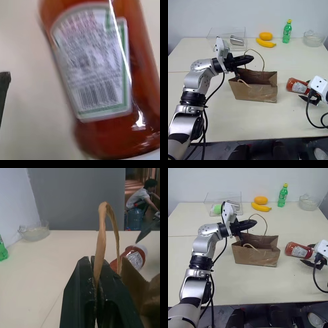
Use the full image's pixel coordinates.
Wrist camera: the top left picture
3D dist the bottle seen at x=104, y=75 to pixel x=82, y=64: 1.4 cm.
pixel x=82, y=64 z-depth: 12.9 cm.
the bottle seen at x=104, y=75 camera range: 12.6 cm.
